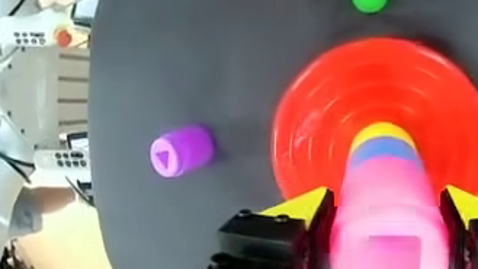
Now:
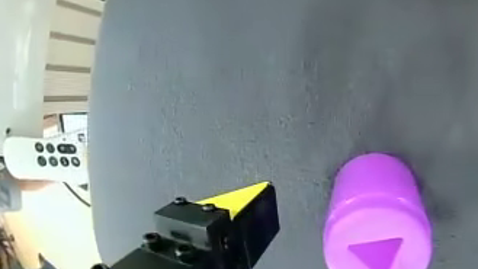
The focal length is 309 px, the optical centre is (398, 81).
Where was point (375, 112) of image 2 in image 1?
[196, 109]
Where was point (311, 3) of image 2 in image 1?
[171, 62]
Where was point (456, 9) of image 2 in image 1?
[224, 54]
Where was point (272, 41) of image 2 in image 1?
[159, 81]
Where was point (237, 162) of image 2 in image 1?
[153, 137]
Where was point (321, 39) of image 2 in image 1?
[175, 78]
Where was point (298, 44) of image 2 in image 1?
[168, 81]
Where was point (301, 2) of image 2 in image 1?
[167, 61]
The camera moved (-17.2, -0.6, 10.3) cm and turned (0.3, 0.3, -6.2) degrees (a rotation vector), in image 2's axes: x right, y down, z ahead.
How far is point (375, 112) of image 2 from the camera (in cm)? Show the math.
Same point in image 1: (196, 109)
Lens distortion: too large to triangulate
Depth by eye ≈ 12.6 cm
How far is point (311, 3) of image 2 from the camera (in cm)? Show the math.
Same point in image 1: (171, 62)
Lens distortion: too large to triangulate
Depth by eye ≈ 12.4 cm
